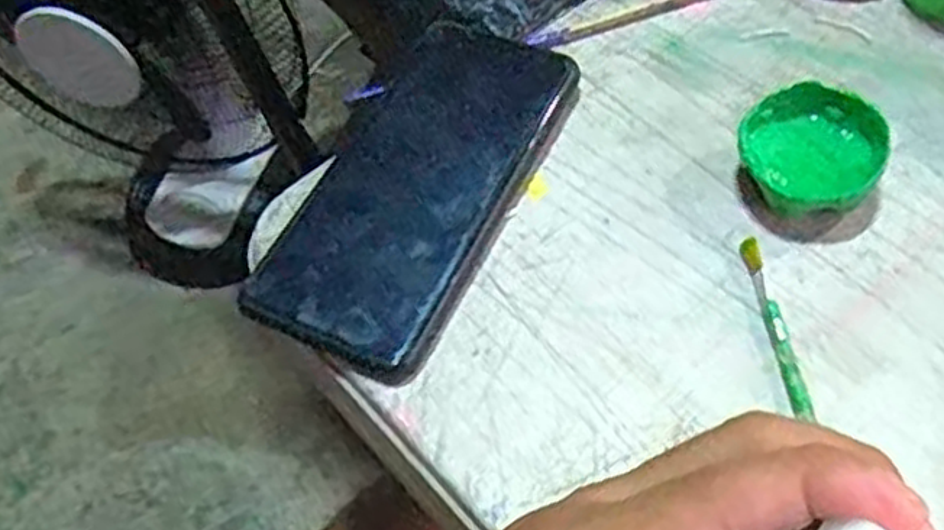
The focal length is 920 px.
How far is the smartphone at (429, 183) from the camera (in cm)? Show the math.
Opposite edges: (502, 38), (318, 350)
Actual size parallel to the image plane ≈ 14.9 cm
Apparent size = √((502 − 318)² + (350 − 38)²) = 362 px
Depth = focal length × actual size / apparent size = 920 × 14.9 / 362 = 37.9 cm
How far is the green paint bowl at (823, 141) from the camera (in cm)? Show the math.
Opposite edges: (737, 149), (890, 149)
Actual size parallel to the image plane ≈ 6.1 cm
Apparent size = 890 − 737 = 153 px
Depth = focal length × actual size / apparent size = 920 × 6.1 / 153 = 36.7 cm
